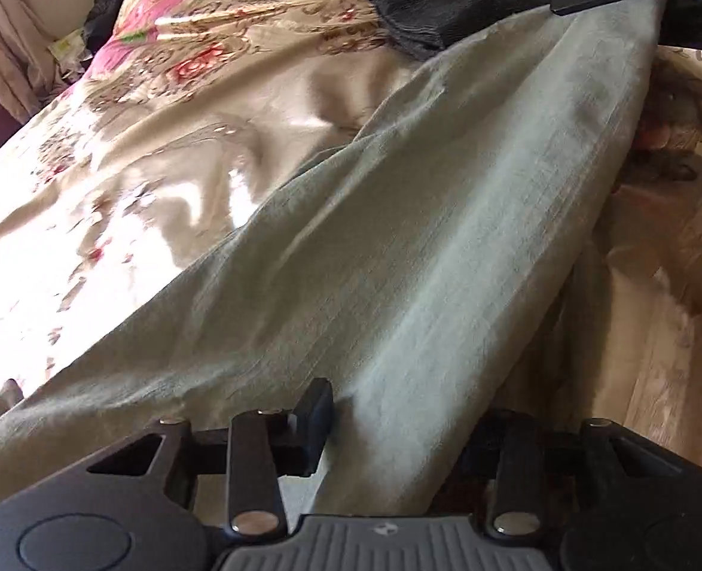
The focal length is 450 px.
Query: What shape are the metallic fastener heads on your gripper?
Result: They are round.
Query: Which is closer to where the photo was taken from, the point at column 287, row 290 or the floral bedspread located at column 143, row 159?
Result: the point at column 287, row 290
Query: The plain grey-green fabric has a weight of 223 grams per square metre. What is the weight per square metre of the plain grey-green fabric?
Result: It is 223 grams per square metre.
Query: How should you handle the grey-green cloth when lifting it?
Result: Pinch a fold of it firmly and lift slowly so that it doesn't snag or drag other things along.
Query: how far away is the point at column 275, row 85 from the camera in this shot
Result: around 16.2 inches
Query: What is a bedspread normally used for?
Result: It is normally used to cover a bed.
